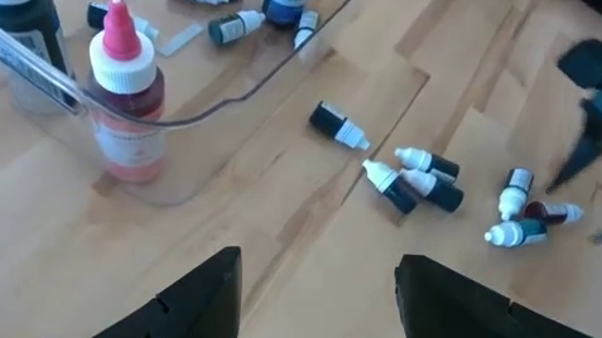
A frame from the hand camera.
how much further is the spot at pixel (560,128) than the spot at pixel (274,194) from the cam
1: 11.9 centimetres
2: 6.7 centimetres
1
How far is the spot at pixel (274,194) away from the spot at pixel (139,268)?
1: 28.5 centimetres
2: 9.7 centimetres
3: 5.7 centimetres
4: 16.6 centimetres
2
How do the spot at pixel (438,144) and the spot at pixel (33,280) compare, which is closer to the camera?
1: the spot at pixel (33,280)
2: the spot at pixel (438,144)
1
Of the spot at pixel (139,268) and the spot at pixel (220,178), which lies nearer to the camera?
1: the spot at pixel (139,268)
2: the spot at pixel (220,178)
1
